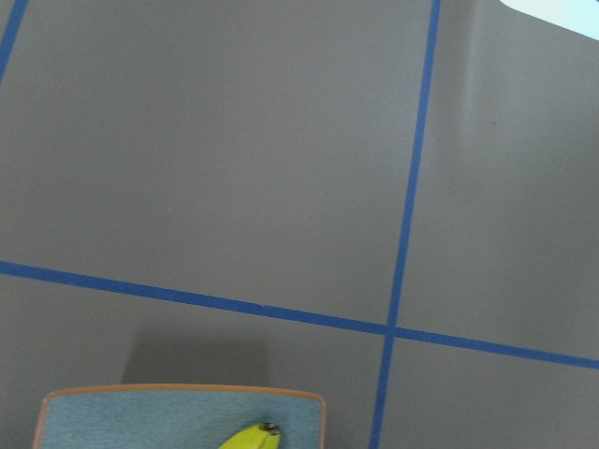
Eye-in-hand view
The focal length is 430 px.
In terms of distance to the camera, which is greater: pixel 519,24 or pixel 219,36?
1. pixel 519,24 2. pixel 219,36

1.

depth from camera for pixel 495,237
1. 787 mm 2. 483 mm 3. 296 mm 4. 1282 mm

2.

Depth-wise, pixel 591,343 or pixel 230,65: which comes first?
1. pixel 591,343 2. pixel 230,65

2.

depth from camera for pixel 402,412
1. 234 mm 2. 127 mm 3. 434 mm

3.

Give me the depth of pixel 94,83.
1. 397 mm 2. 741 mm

1.

